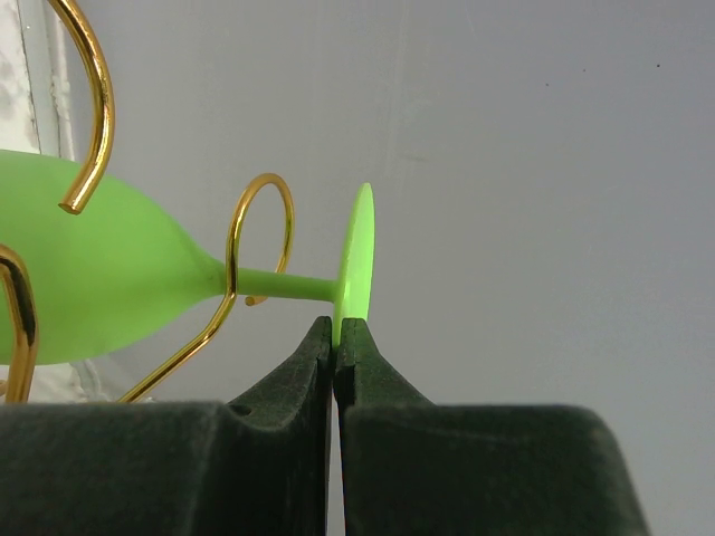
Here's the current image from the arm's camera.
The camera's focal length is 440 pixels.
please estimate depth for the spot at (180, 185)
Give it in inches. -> 15.8
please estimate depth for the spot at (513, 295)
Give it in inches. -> 13.5
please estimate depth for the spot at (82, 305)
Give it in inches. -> 5.5
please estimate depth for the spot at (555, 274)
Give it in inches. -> 12.9
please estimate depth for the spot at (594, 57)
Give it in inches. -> 11.0
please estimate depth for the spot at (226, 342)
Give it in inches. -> 17.3
